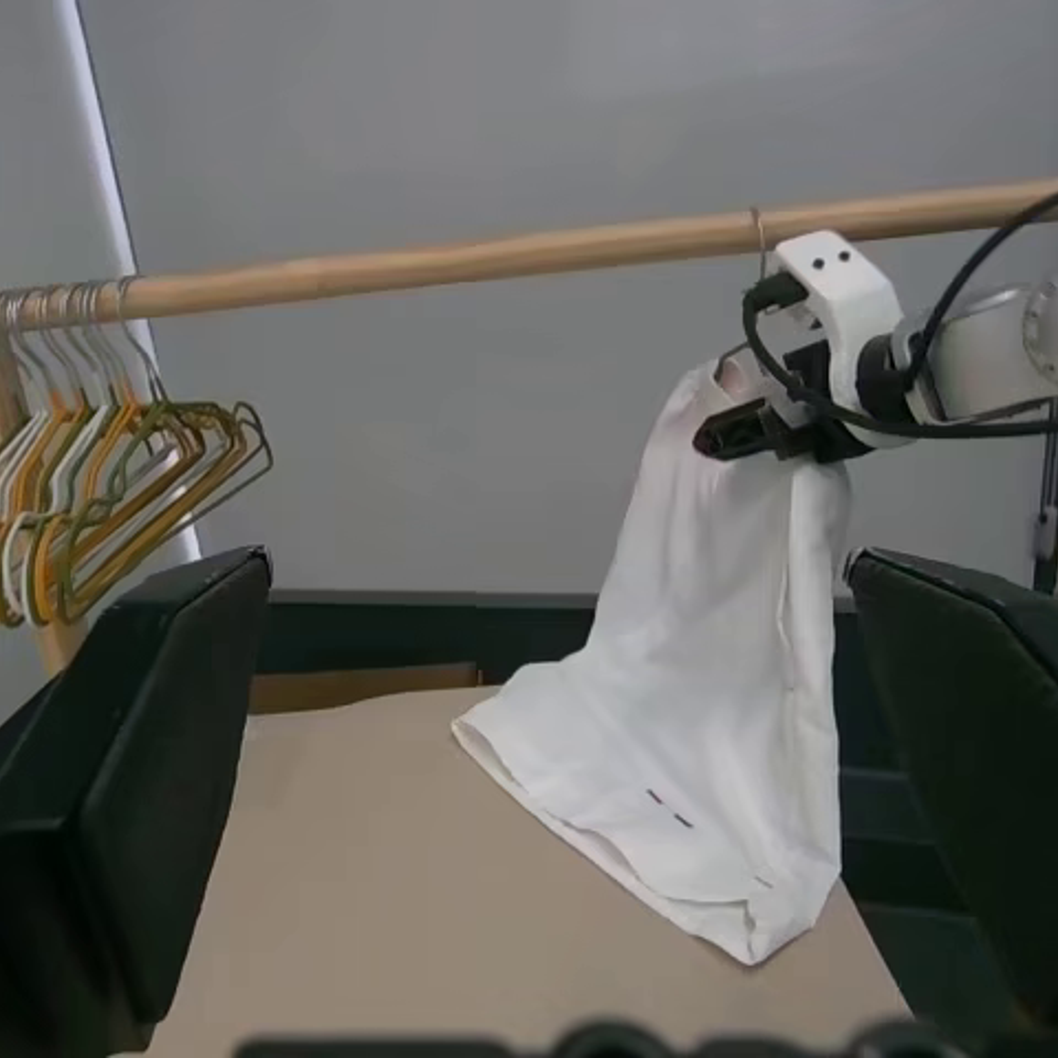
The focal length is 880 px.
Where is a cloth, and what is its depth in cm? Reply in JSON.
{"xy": [675, 748], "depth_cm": 52.6}
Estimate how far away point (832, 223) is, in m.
0.503
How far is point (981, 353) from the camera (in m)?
0.364
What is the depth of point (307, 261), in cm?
56.3
